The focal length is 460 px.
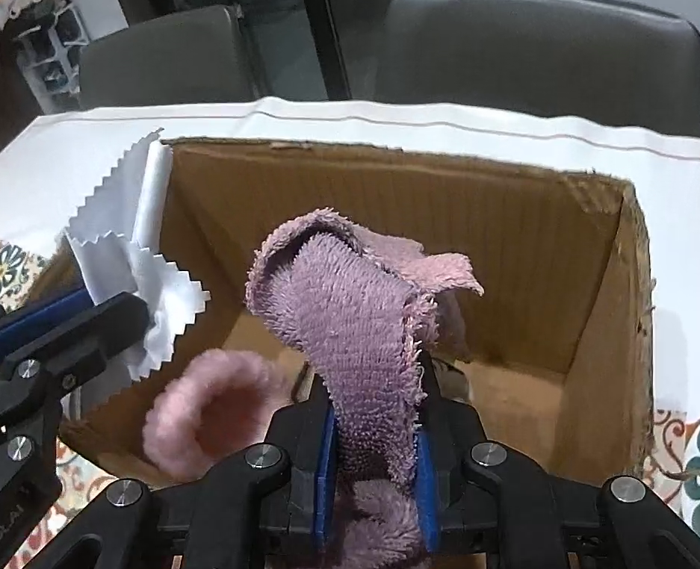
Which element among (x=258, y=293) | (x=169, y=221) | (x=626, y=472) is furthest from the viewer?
(x=169, y=221)

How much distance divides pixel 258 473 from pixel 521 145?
0.392 m

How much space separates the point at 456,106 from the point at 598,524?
45.0 cm

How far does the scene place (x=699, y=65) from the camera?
31.7cm

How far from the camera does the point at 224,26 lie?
0.532m

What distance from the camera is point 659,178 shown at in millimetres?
331

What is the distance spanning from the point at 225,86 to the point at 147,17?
137.4 centimetres

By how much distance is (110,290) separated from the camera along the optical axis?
13.8 cm

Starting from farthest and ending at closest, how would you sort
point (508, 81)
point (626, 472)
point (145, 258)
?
point (508, 81), point (145, 258), point (626, 472)

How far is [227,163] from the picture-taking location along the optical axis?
0.211 metres

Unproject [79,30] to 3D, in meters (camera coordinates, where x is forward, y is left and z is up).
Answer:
(1.503, 1.182, 1.049)

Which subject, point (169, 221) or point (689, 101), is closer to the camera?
point (169, 221)

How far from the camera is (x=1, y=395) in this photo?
0.303 feet

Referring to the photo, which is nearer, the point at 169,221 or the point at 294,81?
the point at 169,221

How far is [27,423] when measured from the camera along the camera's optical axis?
0.300 ft

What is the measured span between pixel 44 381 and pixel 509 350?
8.79 inches

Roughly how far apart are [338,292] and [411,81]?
1.498ft

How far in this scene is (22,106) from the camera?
159.2cm

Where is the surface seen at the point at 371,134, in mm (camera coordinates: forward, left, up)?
(442, -21, 149)

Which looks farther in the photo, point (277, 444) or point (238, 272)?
point (238, 272)

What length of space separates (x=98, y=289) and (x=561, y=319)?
199 mm

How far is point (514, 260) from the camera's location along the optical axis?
18.9cm

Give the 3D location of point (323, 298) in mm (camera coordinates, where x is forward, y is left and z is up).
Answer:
(98, 6, -3)
